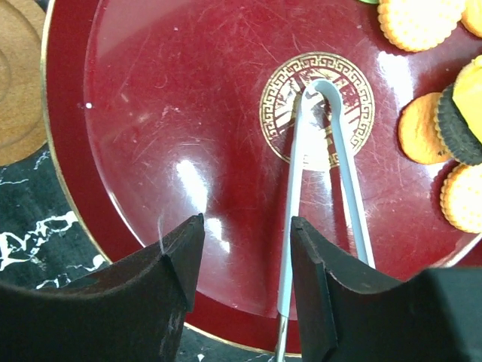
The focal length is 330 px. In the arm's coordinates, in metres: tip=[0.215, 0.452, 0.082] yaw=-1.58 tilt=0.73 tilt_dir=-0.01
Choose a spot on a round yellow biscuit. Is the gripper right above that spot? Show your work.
Round yellow biscuit: at (481, 188)
Going straight down, the gripper lands at: (248, 198)
Offset right in the picture ≈ 0.143 m
Offset up in the picture ≈ 0.007 m
Picture right, in the arm's axes = (cos(yaw), sin(yaw)) = (cos(-1.58), sin(-1.58)) = (-0.009, -1.000)
Picture up, in the arm's axes = (-sin(yaw), cos(yaw)) = (1.000, -0.009)
Move = offset right * picture right + offset up * picture up = 0.143 * (-0.009, -1.000) + 0.007 * (1.000, -0.009) = (0.006, -0.143) m
New position = tip + move = (0.215, 0.452) + (0.006, -0.143) = (0.221, 0.309) m
Length of the move = sqrt(0.006^2 + (-0.143)^2) = 0.143 m
Lined up (within 0.02 m)? 0.143 >= 0.02, so no
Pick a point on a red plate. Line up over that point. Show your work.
Red plate: at (178, 75)
Going straight down, the gripper lands at: (248, 198)
Offset right in the picture ≈ -0.041 m
Offset up in the picture ≈ 0.075 m
Picture right, in the arm's axes = (cos(yaw), sin(yaw)) = (cos(-1.58), sin(-1.58)) = (-0.009, -1.000)
Picture up, in the arm's axes = (-sin(yaw), cos(yaw)) = (1.000, -0.009)
Move = offset right * picture right + offset up * picture up = -0.041 * (-0.009, -1.000) + 0.075 * (1.000, -0.009) = (0.075, 0.040) m
New position = tip + move = (0.215, 0.452) + (0.075, 0.040) = (0.290, 0.492) m
Length of the move = sqrt(0.075^2 + 0.040^2) = 0.085 m
Lined up to begin with (within 0.02 m)? 0.085 >= 0.02, so no
